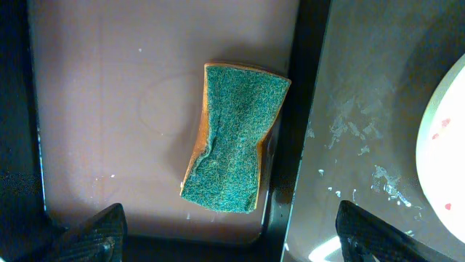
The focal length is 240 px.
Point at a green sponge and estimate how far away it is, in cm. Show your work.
Location: (233, 138)
Endpoints: (220, 212), (248, 67)
Apparent size = √((248 - 220)² + (212 - 67)²) = 148 px
Actual size ≈ 9.5 cm
Depth = focal length · actual size / apparent size = 240 · 9.5 / 148 = 15.4 cm
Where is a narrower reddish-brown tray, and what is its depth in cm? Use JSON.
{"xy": [109, 109], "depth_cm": 16.9}
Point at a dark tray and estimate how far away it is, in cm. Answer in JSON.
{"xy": [299, 109], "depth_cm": 15.4}
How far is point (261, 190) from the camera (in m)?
0.182
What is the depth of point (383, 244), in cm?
6.7
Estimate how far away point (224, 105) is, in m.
0.141
